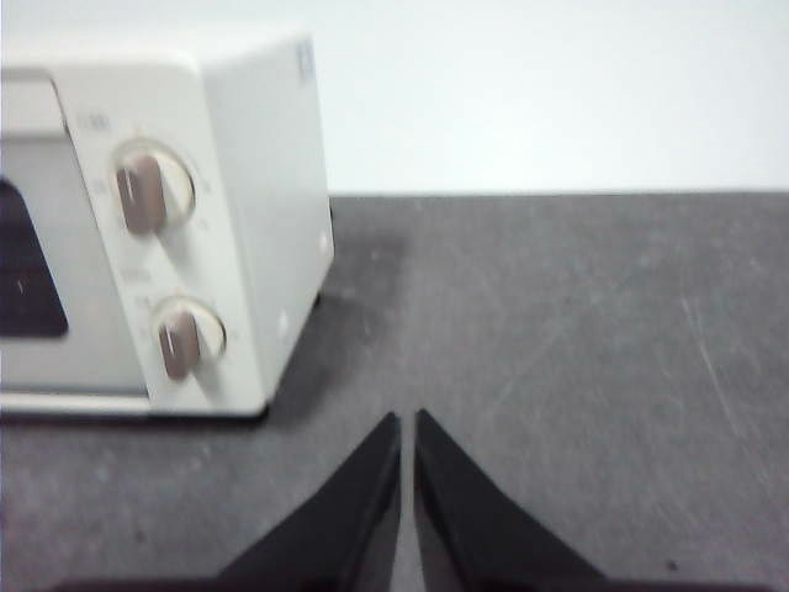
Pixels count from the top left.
(1) Based on this wrist cam shot, is the cream toaster oven left of where the TCP is now?
Solution: Yep
(2) How far past the fingertips, in the pointing direction, is the cream toaster oven?
Solution: Around 0.144 meters
